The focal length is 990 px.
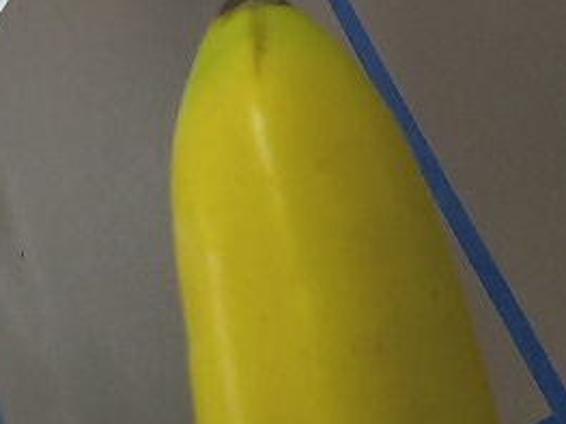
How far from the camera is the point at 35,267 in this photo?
65.0 centimetres

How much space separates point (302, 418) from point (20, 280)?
0.56m

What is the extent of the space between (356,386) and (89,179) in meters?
0.49

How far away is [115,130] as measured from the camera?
58.3 cm

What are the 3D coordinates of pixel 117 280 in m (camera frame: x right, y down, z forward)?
(-0.097, 0.040, 0.586)

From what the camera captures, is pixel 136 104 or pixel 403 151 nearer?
pixel 403 151

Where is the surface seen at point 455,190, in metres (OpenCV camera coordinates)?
(0.072, -0.009, 0.414)

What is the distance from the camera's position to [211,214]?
0.14 meters

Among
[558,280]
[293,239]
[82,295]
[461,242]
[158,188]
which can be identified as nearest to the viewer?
[293,239]

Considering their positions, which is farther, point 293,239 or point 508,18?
point 508,18

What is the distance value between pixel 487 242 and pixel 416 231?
0.894 feet

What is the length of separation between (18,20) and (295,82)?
0.55 meters

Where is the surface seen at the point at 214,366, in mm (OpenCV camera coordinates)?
(-9, 21, 138)

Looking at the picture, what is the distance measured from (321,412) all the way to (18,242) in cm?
56.7

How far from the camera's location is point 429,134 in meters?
0.42

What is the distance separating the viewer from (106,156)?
0.59 metres

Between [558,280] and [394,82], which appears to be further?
[394,82]

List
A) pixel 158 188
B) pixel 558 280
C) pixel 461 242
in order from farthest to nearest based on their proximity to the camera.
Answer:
pixel 158 188
pixel 461 242
pixel 558 280

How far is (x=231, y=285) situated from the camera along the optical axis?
13.8cm

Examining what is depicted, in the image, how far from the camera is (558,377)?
0.38 metres

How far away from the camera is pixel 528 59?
38.7cm

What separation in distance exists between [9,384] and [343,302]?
590 mm

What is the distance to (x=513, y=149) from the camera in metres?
0.39
